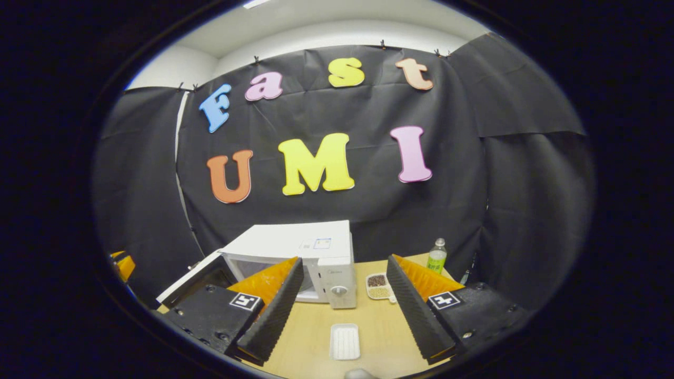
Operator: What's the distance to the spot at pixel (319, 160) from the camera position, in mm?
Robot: 780
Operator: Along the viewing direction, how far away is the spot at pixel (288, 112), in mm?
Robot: 736
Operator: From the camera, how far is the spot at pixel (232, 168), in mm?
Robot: 777
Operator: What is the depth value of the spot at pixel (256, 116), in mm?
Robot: 729
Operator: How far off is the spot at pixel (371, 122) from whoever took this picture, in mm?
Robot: 734
